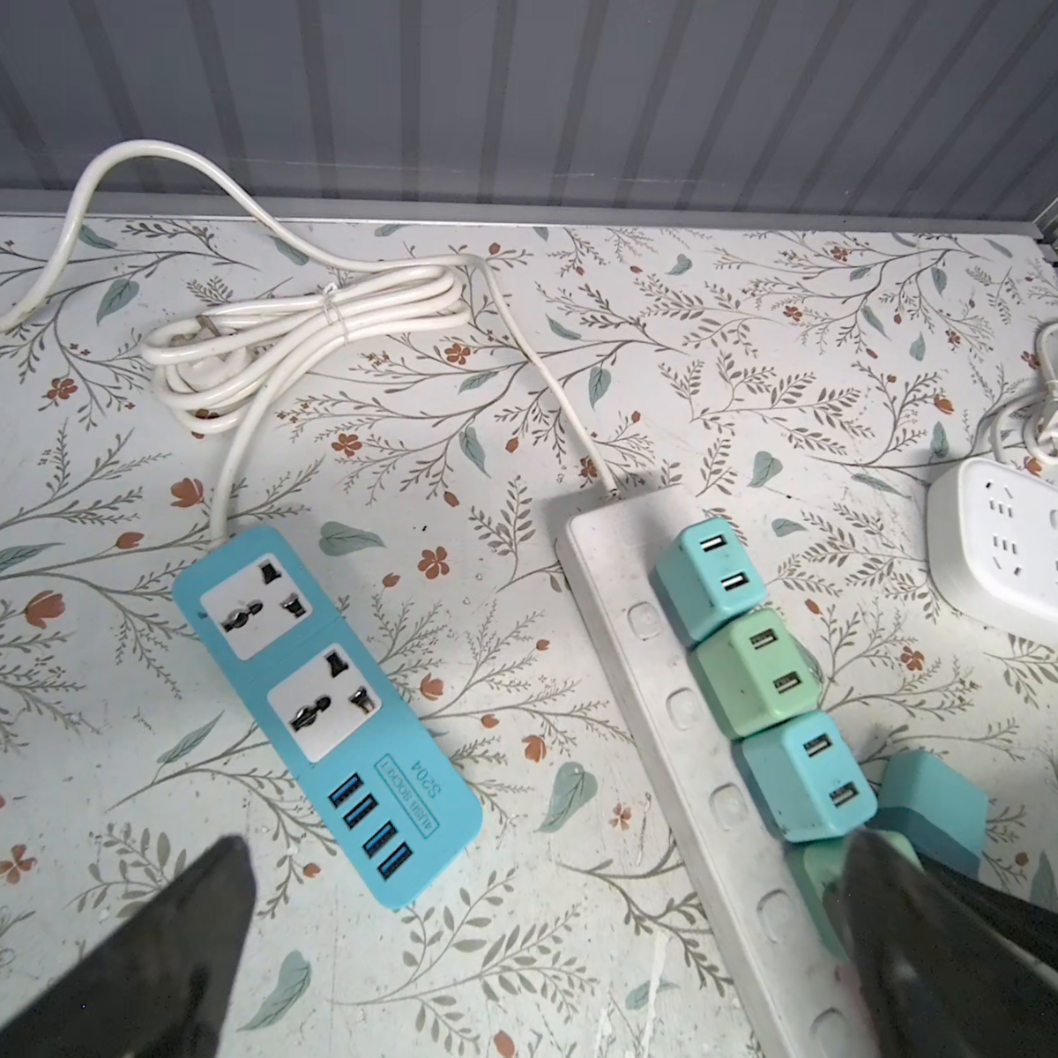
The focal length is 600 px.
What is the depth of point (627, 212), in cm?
48.5
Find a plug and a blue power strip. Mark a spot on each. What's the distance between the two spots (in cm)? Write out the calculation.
Plug: at (707, 575), depth ≈ 25.2 cm
Blue power strip: at (396, 802), depth ≈ 23.4 cm
Gap across the image ≈ 15.2 cm
Depth gap = 25.2 - 23.4 = 1.8 cm
Distance = √(gap across the image² + depth gap²) = √(15.2² + 1.8²) = 15.3 cm
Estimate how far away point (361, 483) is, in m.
0.322
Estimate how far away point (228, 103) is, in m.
0.369
